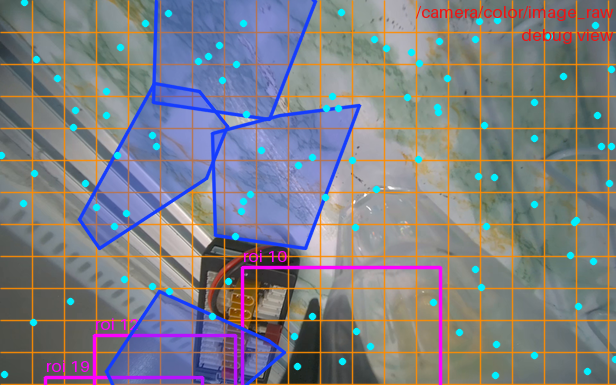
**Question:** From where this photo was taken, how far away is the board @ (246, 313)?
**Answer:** 15.7 cm.

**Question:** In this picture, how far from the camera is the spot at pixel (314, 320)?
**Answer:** 7.7 cm.

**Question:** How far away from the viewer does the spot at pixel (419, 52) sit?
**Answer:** 11.4 cm.

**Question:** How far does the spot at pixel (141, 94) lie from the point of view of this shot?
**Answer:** 12.7 cm.

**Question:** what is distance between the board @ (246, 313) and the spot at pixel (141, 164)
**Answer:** 12.1 cm.

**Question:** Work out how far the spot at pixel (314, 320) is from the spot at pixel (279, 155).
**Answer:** 9.3 cm.

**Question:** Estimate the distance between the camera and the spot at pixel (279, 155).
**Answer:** 13.8 cm.

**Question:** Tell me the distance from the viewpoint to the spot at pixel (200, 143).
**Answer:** 13.7 cm.

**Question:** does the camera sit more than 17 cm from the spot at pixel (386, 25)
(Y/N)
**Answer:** N.

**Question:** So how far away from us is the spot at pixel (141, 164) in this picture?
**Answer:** 14.4 cm.

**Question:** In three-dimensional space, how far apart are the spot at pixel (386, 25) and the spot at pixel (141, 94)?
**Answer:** 14.4 cm.

